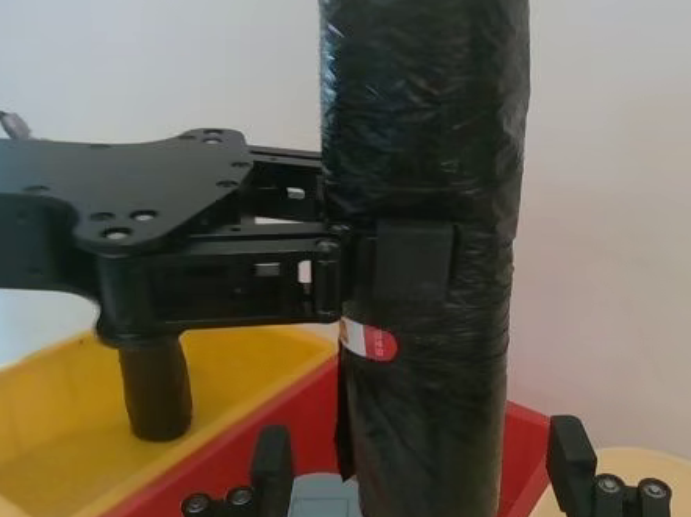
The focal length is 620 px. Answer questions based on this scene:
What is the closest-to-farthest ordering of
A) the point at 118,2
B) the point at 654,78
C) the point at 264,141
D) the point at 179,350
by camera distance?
the point at 654,78 → the point at 179,350 → the point at 264,141 → the point at 118,2

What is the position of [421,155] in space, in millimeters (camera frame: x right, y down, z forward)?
(17, -22, 135)

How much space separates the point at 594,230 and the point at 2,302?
2.029 ft

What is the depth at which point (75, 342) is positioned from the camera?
47.8 cm

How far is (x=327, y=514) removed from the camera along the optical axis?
289mm

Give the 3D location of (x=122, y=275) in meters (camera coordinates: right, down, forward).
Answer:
(-0.046, 0.004, 0.132)

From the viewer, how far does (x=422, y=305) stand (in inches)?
5.64

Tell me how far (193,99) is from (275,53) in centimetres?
11.2

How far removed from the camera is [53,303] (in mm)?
695

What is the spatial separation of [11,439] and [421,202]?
42.4 centimetres

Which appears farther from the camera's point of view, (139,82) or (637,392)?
(139,82)

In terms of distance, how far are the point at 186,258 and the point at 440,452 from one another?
8.0 cm

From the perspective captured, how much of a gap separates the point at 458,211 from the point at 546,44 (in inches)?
12.43

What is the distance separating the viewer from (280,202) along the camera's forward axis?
190mm

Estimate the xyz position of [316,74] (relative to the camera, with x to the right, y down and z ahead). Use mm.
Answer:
(-23, -150, 517)

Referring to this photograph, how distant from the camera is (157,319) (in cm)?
13.8

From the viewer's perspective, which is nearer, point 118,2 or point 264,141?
point 264,141

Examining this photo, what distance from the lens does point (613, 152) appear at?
39.6 centimetres

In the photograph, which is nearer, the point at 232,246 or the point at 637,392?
the point at 232,246

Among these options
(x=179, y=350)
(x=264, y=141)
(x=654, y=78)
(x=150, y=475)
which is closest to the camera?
(x=150, y=475)

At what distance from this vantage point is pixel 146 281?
13.4 centimetres

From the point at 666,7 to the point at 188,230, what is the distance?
0.344m

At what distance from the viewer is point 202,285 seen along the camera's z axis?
137 mm
